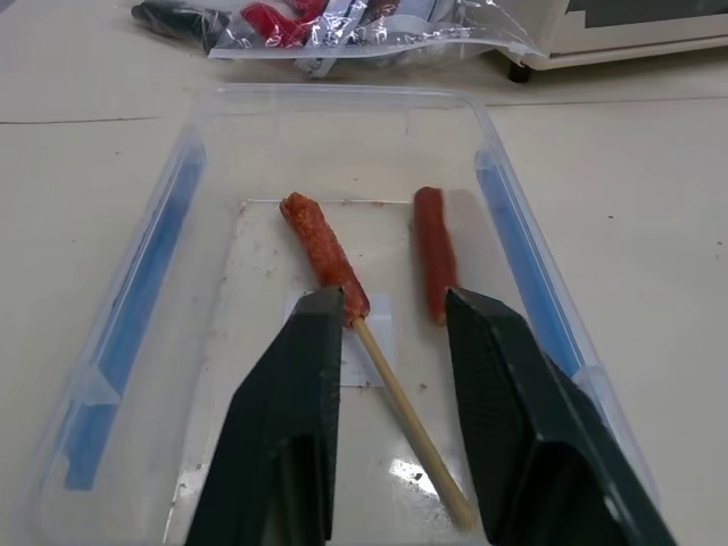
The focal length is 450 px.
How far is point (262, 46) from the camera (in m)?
0.357
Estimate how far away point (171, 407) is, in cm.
16.6
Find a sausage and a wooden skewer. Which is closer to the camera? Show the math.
Sausage: at (302, 213), depth ≈ 23.1 cm
Wooden skewer: at (456, 503), depth ≈ 14.7 cm
Compare the depths: 14.7 < 23.1
Closer: wooden skewer
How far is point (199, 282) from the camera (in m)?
0.210
